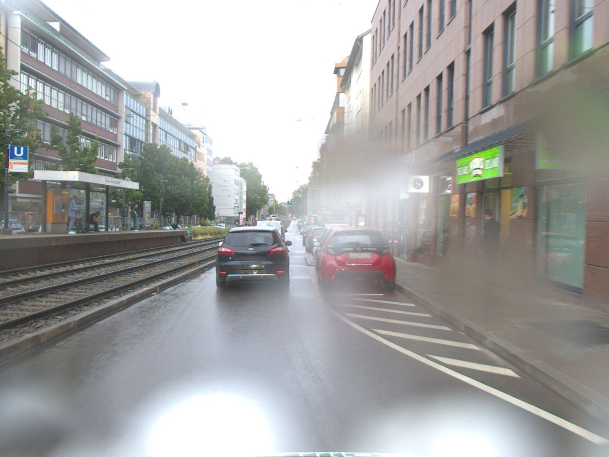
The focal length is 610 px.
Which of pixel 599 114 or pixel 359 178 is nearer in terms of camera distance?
pixel 599 114

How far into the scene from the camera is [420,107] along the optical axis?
25.2m

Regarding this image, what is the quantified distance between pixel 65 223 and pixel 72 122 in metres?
23.4

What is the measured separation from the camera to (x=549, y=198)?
12182mm

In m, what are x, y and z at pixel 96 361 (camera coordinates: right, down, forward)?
(-2.43, 1.48, 7.15)

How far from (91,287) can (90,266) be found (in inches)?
347

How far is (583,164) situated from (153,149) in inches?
2779

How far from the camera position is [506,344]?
7.49 meters

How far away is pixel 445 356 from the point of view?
748 cm

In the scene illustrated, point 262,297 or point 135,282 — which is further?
point 135,282

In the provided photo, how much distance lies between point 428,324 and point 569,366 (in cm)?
373

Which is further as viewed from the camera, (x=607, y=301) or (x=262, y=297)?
(x=262, y=297)

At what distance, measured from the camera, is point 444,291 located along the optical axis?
13708 millimetres

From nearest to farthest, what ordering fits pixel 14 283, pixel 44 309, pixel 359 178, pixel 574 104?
1. pixel 574 104
2. pixel 44 309
3. pixel 14 283
4. pixel 359 178

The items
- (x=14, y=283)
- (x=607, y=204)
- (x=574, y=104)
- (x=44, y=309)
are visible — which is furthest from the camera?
(x=14, y=283)

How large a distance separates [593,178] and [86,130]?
2369 inches

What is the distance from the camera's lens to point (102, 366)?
22.6 ft

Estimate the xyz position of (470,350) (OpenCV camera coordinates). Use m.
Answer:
(2.09, 1.47, 7.77)

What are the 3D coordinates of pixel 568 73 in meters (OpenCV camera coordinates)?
(4.71, -2.65, 11.01)

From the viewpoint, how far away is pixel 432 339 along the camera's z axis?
8511 millimetres

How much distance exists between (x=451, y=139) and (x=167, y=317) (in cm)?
1186

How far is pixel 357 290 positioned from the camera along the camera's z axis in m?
15.2

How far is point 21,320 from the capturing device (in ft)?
34.5
